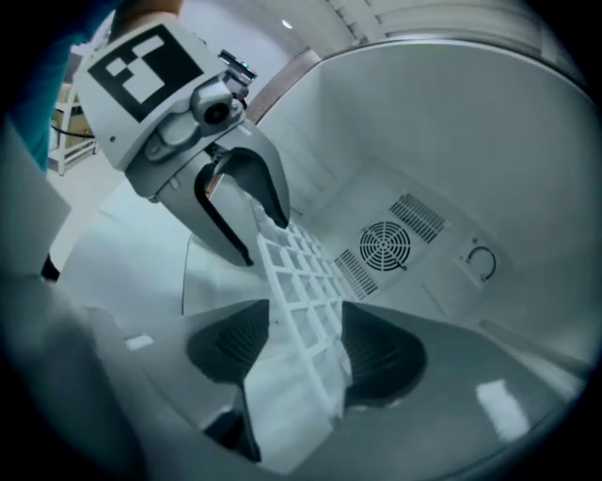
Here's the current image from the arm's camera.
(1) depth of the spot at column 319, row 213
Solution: 12.7 inches
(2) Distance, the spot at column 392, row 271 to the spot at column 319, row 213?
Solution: 7.7 inches
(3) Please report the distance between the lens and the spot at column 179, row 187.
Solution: 3.1 inches
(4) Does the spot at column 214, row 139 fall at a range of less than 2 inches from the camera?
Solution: no
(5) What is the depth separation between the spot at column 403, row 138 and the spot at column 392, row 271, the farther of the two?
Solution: 1.7 inches
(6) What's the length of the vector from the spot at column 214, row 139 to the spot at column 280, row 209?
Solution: 3.4 inches
